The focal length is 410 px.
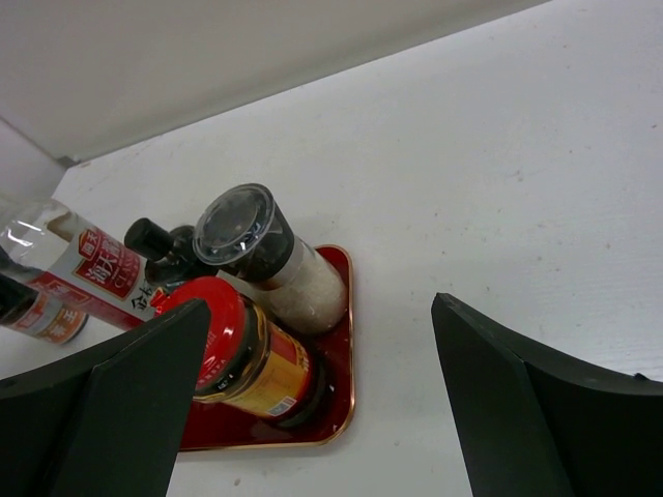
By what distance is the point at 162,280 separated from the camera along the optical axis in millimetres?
293

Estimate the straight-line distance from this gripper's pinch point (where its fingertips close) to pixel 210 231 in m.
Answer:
0.141

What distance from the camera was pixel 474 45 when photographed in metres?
0.463

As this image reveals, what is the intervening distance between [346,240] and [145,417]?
30.2 centimetres

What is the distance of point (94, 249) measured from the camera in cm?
30.7

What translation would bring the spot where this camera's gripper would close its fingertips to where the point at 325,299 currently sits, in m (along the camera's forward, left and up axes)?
(0.169, 0.001, -0.018)

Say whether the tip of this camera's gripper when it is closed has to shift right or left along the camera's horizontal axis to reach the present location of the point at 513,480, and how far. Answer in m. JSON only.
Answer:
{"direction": "right", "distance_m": 0.042}

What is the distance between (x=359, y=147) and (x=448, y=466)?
1.054ft

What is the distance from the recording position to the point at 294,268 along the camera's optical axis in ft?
0.936

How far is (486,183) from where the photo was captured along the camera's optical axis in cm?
35.8

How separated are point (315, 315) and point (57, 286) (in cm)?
19.2

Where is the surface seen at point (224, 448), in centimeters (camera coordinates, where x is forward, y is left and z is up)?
(31.4, 8.5, -15.3)

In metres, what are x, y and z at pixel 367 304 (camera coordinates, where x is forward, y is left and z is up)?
(0.344, -0.029, -0.044)

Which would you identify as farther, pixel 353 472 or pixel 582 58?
pixel 582 58

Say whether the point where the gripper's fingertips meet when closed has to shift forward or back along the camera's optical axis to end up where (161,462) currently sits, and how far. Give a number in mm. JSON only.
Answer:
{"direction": "back", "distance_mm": 42}

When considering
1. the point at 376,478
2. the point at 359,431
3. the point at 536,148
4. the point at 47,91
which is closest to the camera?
the point at 376,478

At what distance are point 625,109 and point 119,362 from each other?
0.413m

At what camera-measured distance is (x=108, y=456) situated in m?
0.083

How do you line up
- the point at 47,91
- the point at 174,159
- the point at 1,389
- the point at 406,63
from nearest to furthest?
the point at 1,389, the point at 406,63, the point at 174,159, the point at 47,91

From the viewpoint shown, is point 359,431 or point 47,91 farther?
point 47,91

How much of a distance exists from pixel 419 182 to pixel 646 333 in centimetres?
21.5

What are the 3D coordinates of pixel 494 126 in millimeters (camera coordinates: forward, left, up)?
(388, -155, 120)

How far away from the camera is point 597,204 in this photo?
0.307m

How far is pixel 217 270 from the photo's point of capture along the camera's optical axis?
30.6cm

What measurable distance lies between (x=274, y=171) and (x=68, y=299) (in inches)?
10.35

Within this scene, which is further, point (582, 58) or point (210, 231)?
point (582, 58)

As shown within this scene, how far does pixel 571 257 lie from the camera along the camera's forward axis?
0.294 metres
